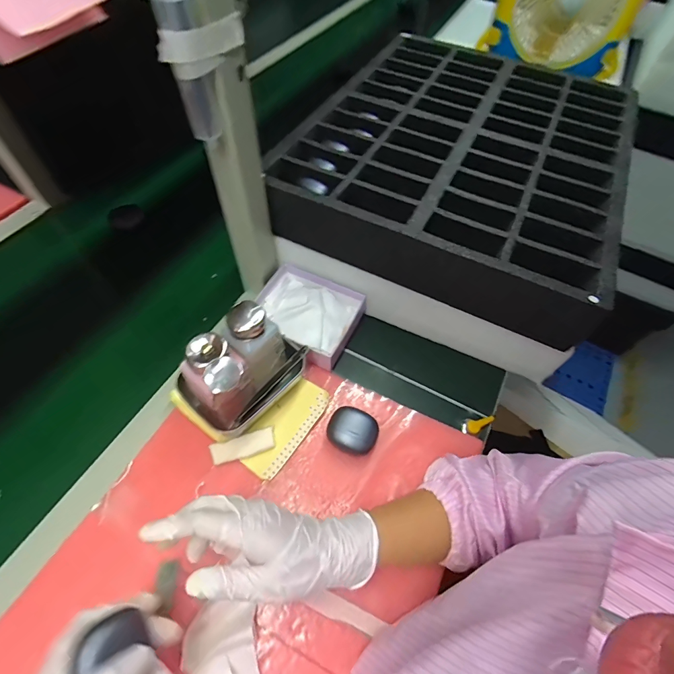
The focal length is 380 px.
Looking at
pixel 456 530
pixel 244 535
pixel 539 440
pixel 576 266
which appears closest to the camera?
pixel 244 535

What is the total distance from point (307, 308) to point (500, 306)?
24.4cm

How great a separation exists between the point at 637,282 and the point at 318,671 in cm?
128.1

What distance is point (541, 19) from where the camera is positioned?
2.340ft

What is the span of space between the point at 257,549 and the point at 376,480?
0.574 feet

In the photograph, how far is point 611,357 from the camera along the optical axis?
136.3cm

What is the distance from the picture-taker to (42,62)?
0.623 metres

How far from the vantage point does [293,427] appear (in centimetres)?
45.1

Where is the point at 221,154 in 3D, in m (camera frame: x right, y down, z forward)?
(-0.116, -0.184, 0.383)

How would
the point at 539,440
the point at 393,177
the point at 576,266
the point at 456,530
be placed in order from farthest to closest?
the point at 539,440
the point at 393,177
the point at 576,266
the point at 456,530

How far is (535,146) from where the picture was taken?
0.522m

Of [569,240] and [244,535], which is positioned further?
[569,240]

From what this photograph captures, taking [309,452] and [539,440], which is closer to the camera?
[309,452]

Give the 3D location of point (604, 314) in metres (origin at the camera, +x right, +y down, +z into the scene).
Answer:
(0.265, -0.022, 0.378)

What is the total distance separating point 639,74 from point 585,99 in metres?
0.428

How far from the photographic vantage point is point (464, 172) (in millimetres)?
491

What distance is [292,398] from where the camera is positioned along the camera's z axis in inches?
18.73

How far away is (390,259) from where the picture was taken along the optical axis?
18.15 inches

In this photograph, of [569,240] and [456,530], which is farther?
[569,240]

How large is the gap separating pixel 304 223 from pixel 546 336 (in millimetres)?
319

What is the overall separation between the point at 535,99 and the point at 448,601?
672 millimetres

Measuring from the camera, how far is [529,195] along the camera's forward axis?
0.475 metres

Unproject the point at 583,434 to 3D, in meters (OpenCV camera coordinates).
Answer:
(0.468, 0.186, 0.723)
